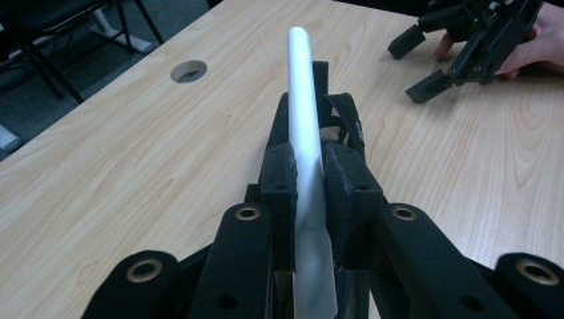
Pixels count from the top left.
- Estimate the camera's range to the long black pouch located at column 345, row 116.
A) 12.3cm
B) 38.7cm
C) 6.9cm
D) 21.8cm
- D
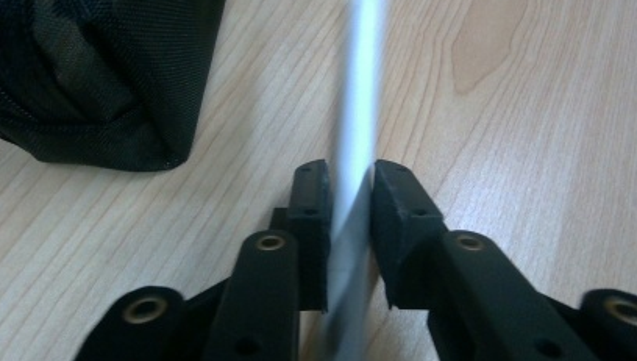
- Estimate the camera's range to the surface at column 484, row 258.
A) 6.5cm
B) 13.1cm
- A
